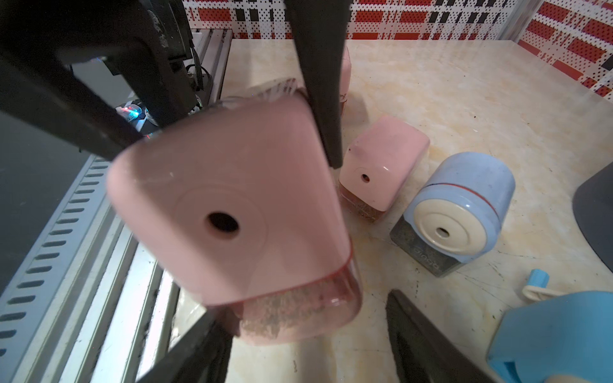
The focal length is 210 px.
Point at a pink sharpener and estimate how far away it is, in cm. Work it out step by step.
Pixel: (384, 154)
Edge pixels: (349, 146), (404, 182)
Apparent size = √((404 - 349)² + (182 - 146)²) = 66 px
Physical size ≈ 5.3 cm
Depth = focal length · physical size / apparent size = 210 · 5.3 / 66 = 16.9 cm
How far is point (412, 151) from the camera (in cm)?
18.4
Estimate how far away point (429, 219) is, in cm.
15.9
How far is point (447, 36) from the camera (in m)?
0.58
